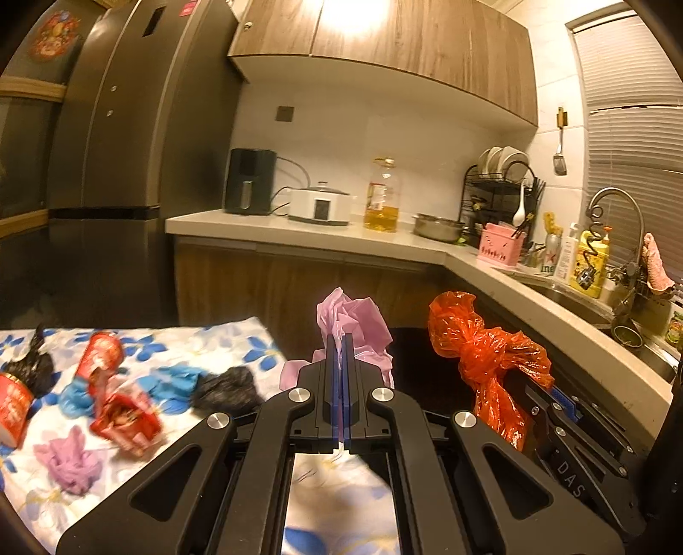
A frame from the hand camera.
1. Relative to the camera, is pixel (459, 231) farther off than the flowered worktop at (239, 342)? Yes or no?
Yes
2. Find how much deeper pixel (236, 326) is than pixel (345, 407) in this image. Report lengths in centimeters. A rough figure will do. Spell it out.
Forty-four centimetres
3. What is the direct line distance between pixel (236, 326) and the flowered worktop at (239, 342)? Report lengths in centimeters. A rough figure will do. Spell it out.
Six centimetres
